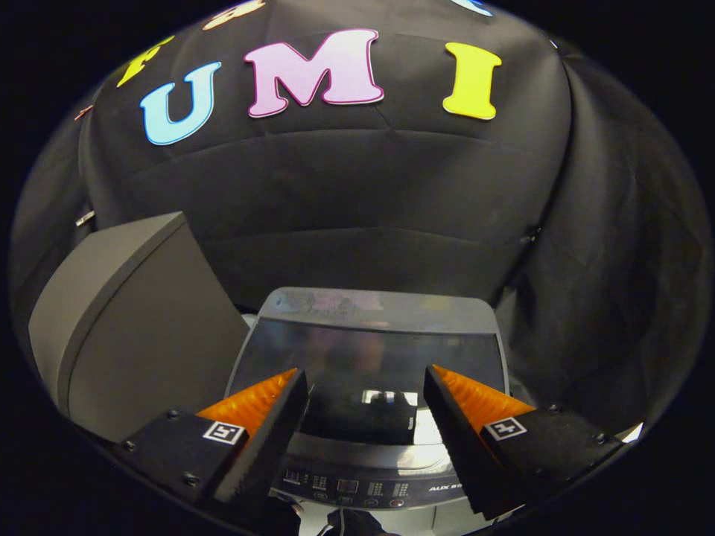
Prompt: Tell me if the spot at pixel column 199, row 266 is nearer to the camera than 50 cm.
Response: Yes.

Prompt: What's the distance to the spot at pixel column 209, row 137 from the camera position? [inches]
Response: 19.8

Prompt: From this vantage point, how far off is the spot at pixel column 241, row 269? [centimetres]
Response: 83.8

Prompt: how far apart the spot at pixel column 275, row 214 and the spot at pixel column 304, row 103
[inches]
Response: 15.1

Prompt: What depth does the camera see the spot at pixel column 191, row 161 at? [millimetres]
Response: 541

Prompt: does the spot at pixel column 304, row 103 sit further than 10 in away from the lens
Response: Yes.

